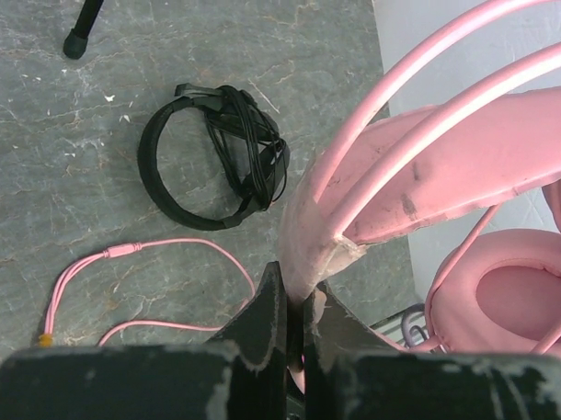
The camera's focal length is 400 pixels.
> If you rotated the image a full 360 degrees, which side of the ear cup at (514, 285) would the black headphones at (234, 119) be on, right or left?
left
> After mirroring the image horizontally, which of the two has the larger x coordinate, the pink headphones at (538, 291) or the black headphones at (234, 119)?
the black headphones
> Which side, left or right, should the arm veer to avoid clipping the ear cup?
left
